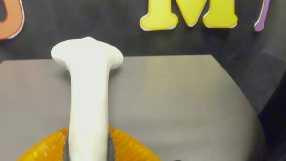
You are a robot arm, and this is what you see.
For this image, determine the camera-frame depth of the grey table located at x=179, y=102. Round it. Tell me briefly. 22 cm.
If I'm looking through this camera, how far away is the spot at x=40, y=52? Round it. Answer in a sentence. It's about 41 cm away.
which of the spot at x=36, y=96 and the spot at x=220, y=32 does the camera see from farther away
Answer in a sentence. The farther one is the spot at x=220, y=32.
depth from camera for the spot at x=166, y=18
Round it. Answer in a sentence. Its depth is about 42 cm.
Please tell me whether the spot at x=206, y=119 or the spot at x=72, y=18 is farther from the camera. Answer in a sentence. That would be the spot at x=72, y=18.
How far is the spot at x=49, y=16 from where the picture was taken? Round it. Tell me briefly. 35 cm, roughly.
